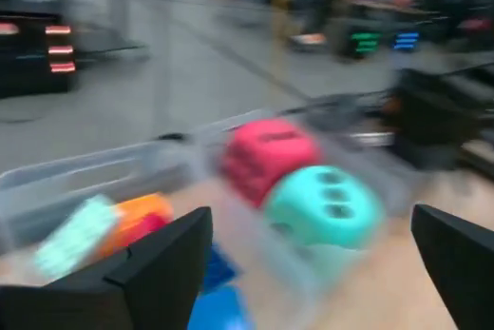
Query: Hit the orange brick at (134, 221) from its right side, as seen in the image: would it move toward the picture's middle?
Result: no
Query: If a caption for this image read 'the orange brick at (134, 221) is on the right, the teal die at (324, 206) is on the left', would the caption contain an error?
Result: yes
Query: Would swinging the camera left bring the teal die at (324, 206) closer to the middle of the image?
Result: no
